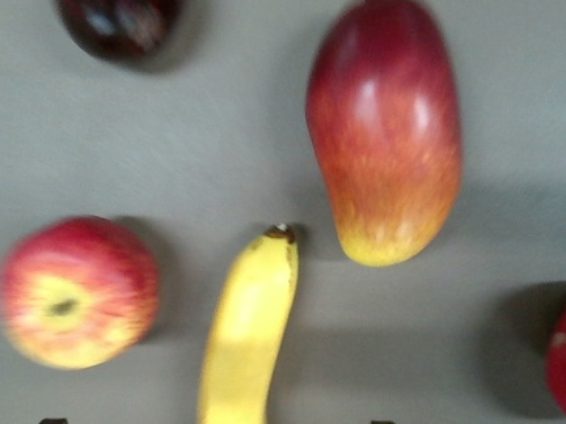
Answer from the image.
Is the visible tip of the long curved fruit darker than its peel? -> Yes, its visible tip is dark brown.
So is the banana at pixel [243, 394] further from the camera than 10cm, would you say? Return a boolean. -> true
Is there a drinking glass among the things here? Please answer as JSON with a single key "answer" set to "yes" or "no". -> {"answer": "no"}
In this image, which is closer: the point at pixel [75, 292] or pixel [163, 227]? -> point at pixel [75, 292]
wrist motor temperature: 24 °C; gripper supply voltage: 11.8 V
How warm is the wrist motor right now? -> The wrist motor is at 24 °C.
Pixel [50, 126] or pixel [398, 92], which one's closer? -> pixel [398, 92]
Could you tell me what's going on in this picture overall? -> Several pieces of fruit are spread out on a plain grey surface, seen from above. There is a banana, a round red and yellow apple, a mango-like fruit fading from red to yellow, and a dark purple fruit near the top. A red object is partly cut off at the right edge.
